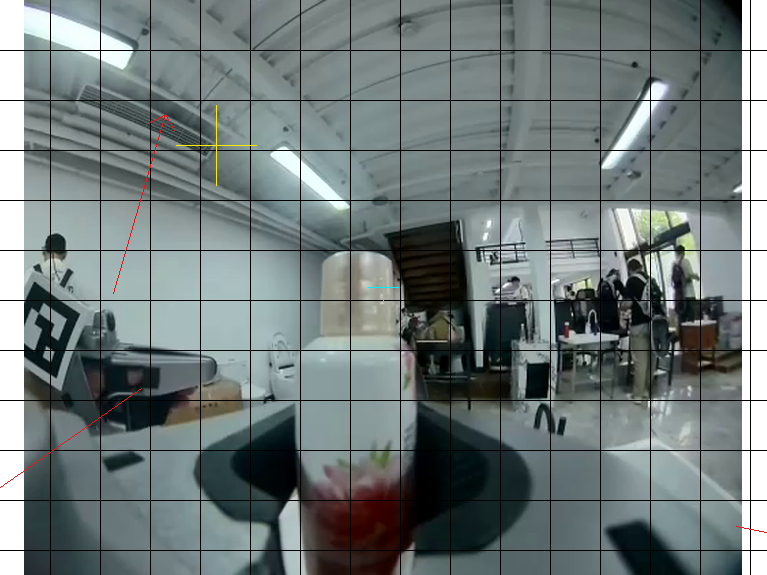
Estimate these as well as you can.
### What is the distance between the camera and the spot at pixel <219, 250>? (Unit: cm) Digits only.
218

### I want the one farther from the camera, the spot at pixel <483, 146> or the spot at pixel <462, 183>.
spot at pixel <462, 183>

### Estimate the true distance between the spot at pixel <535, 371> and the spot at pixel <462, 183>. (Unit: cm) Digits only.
256

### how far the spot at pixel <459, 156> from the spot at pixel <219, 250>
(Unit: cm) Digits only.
310

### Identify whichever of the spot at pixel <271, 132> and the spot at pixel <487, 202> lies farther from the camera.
spot at pixel <487, 202>

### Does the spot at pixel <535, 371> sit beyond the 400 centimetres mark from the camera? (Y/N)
N

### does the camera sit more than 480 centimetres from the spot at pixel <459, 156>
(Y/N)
N

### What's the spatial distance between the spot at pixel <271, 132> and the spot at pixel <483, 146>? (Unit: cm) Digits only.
217

